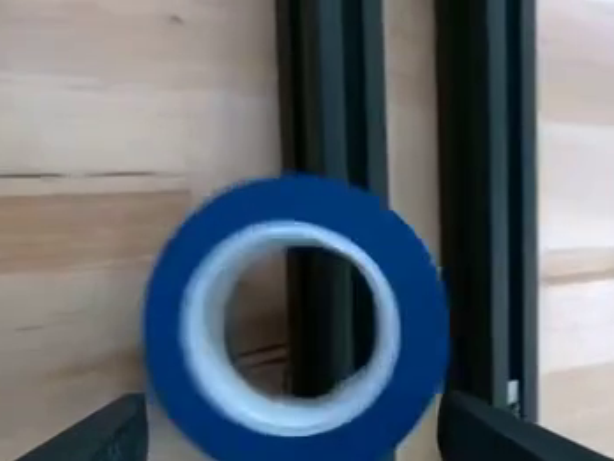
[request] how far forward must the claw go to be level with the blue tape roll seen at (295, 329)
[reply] Around 5.1 cm
